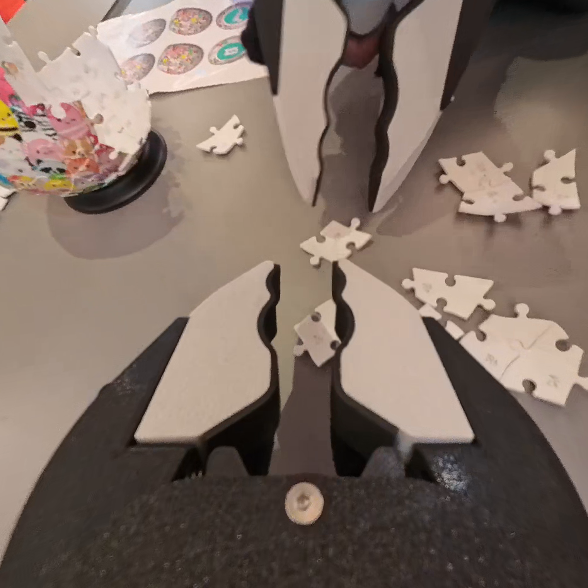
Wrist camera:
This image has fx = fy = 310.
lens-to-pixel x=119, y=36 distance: 13.4 inches
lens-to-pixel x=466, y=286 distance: 6.3 inches
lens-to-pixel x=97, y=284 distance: 8.6 inches
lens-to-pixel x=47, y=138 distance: 6.6 inches
